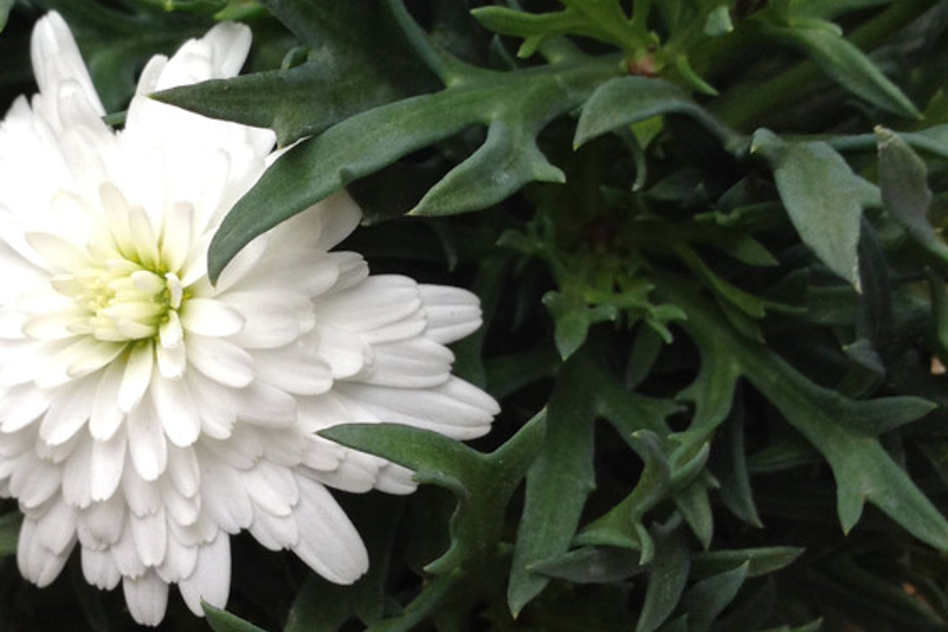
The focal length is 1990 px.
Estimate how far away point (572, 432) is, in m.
0.182
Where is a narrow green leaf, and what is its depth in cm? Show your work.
Pixel: (821, 199)
Opposite edges: (768, 130), (858, 286)
Apparent span = √((858 - 768)² + (286 - 130)²) = 180 px
Physical span ≈ 1.5 cm
Depth = focal length · physical span / apparent span = 1990 · 1.5 / 180 = 16.6 cm
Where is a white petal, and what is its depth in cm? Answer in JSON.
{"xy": [61, 59], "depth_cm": 17.9}
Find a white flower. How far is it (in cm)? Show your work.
Pixel: (167, 343)
Opposite edges: (5, 116), (358, 575)
Apparent span = √((358 - 5)² + (575 - 116)²) = 579 px
Physical span ≈ 5.0 cm
Depth = focal length · physical span / apparent span = 1990 · 5.0 / 579 = 17.2 cm
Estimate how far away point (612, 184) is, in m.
0.196
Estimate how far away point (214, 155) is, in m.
0.169
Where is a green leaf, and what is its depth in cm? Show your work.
Pixel: (416, 133)
Opposite edges: (210, 244), (614, 66)
Apparent span = √((614 - 210)² + (244 - 66)²) = 441 px
Physical span ≈ 3.7 cm
Depth = focal length · physical span / apparent span = 1990 · 3.7 / 441 = 16.7 cm
